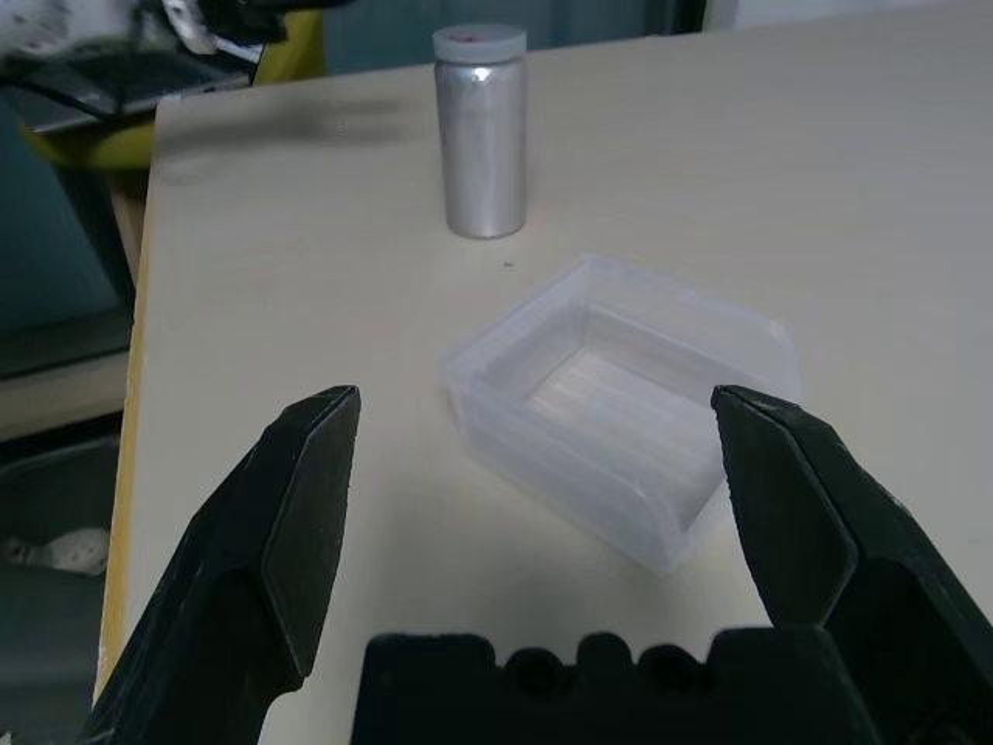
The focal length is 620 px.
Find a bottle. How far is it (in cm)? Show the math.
Position in the image: (481, 78)
Opposite edges: (439, 131), (525, 131)
Apparent size = 525 - 439 = 86 px
True size ≈ 5.1 cm
Distance = focal length * true size / apparent size = 620 * 5.1 / 86 = 36.8 cm
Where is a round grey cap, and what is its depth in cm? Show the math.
Position in the image: (474, 42)
Opposite edges: (435, 43), (525, 43)
Apparent size = 525 - 435 = 90 px
True size ≈ 4.9 cm
Distance = focal length * true size / apparent size = 620 * 4.9 / 90 = 33.8 cm
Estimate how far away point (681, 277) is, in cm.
33.9
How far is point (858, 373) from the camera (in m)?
0.268
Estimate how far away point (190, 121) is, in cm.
60.2
